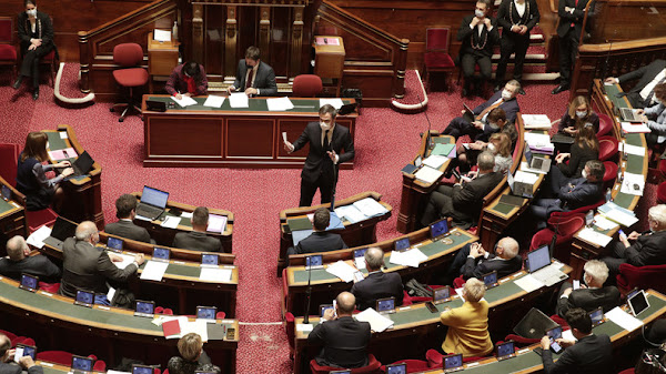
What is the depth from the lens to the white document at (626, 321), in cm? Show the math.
Edge pixels: (609, 310), (638, 328)
Real size parallel to the image plane: about 27.2 cm
Apparent size = sqrt((638 - 609)^2 + (328 - 310)^2) = 34 px
Focal length: about 820 px
Distance = focal length * real size / apparent size = 820 * 27.2 / 34 = 656.0 cm
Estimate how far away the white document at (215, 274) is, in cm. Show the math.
Edge pixels: (199, 274), (231, 276)
Real size parallel to the image plane: about 26.9 cm
Apparent size = sqrt((231 - 199)^2 + (276 - 274)^2) = 32 px
Distance = focal length * real size / apparent size = 820 * 26.9 / 32 = 689.3 cm
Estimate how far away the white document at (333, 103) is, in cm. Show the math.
Edge pixels: (319, 103), (343, 103)
Real size parallel to the image plane: about 30.1 cm
Apparent size = 343 - 319 = 24 px
Distance = focal length * real size / apparent size = 820 * 30.1 / 24 = 1028.4 cm
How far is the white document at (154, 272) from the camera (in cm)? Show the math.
Edge pixels: (139, 278), (168, 262)
Real size parallel to the image plane: about 27.1 cm
Apparent size = sqrt((168 - 139)^2 + (278 - 262)^2) = 33 px
Distance = focal length * real size / apparent size = 820 * 27.1 / 33 = 673.4 cm
